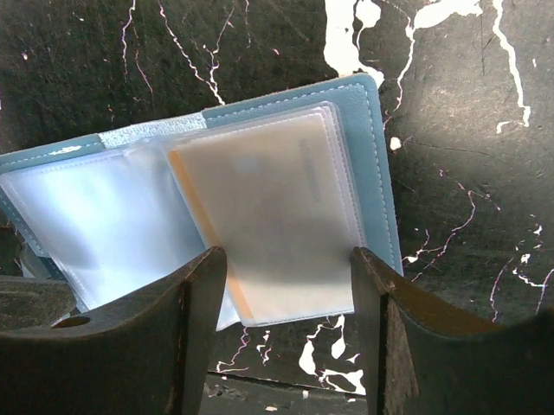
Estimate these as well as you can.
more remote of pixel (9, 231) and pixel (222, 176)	Pixel (9, 231)
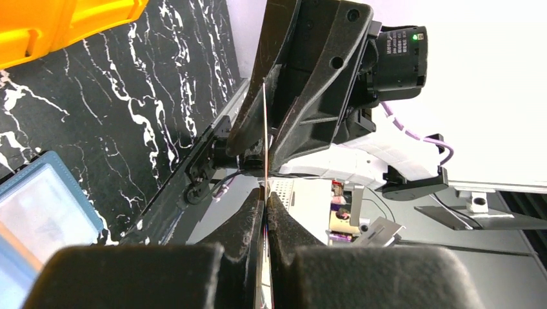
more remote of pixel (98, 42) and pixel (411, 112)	Pixel (411, 112)
